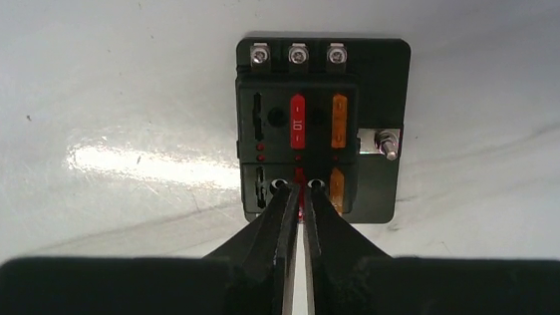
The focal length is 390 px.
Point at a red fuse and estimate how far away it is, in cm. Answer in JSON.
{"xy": [302, 176], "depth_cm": 16.5}
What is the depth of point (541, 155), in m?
0.180
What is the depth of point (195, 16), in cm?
15.6
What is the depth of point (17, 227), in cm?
19.3
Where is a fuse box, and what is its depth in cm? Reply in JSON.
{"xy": [380, 95], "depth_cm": 16.5}
